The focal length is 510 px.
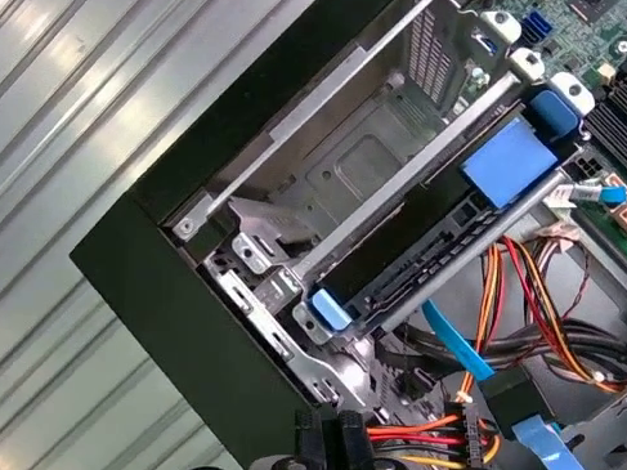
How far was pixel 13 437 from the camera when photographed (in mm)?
393

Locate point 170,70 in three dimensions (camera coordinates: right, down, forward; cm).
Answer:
(-10.4, -12.0, 36.7)

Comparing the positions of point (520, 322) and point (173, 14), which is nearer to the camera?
point (520, 322)

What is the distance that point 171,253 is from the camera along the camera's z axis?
18.4cm

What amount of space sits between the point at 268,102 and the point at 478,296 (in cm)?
21.1

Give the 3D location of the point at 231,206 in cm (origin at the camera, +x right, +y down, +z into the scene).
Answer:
(-3.2, -1.1, 19.5)

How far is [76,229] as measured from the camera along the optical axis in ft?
1.256

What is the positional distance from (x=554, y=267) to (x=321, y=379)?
20.4 cm

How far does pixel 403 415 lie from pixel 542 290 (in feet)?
0.313

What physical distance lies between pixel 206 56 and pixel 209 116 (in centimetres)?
20.6

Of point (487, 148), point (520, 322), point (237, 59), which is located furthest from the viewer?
point (237, 59)

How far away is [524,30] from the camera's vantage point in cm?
30.1

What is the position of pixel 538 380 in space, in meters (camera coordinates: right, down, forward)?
(0.142, 0.092, 0.322)

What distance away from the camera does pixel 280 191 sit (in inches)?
13.62

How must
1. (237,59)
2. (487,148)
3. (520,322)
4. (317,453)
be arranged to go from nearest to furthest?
(317,453), (487,148), (520,322), (237,59)

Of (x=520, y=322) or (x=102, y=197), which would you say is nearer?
(x=520, y=322)

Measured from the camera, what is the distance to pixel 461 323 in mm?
330

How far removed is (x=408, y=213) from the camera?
0.189 m

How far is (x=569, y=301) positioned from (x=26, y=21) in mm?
438

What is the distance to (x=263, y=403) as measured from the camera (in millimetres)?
180

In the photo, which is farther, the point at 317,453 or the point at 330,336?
the point at 330,336

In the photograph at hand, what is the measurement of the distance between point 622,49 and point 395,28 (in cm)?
19.9

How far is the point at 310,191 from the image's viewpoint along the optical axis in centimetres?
34.5
